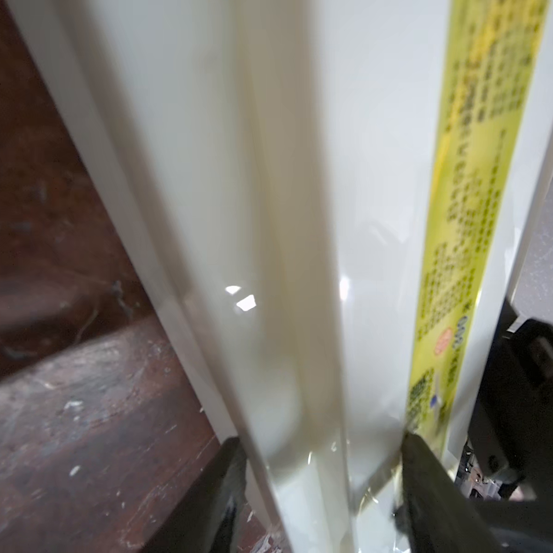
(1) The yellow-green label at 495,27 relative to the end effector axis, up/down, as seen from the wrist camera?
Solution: Up by 10cm.
